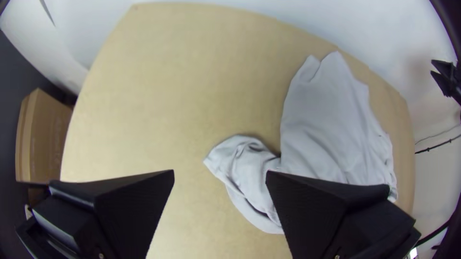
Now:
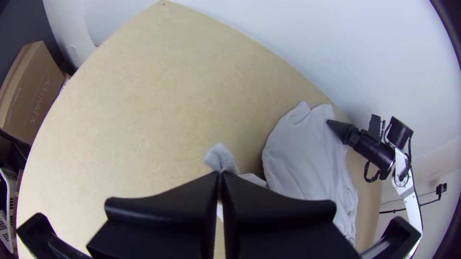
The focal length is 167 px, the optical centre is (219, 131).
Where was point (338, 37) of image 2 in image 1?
out of view
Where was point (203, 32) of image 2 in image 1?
[185, 18]
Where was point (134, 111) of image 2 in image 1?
[141, 119]
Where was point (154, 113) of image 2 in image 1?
[161, 113]
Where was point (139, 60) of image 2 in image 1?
[131, 68]
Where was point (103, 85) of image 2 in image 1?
[105, 104]
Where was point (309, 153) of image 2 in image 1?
[330, 109]
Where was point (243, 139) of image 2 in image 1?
[258, 112]
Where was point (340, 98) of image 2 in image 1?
[347, 43]
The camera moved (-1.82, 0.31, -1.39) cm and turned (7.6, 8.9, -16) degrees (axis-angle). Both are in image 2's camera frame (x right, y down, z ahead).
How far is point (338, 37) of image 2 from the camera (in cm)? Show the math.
Same point in image 1: out of view, so can't triangulate
Depth ≈ 29.5 cm
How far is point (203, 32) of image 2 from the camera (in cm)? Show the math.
Same point in image 1: (185, 18)
Lens distortion: too large to triangulate
Depth ≈ 33.7 cm
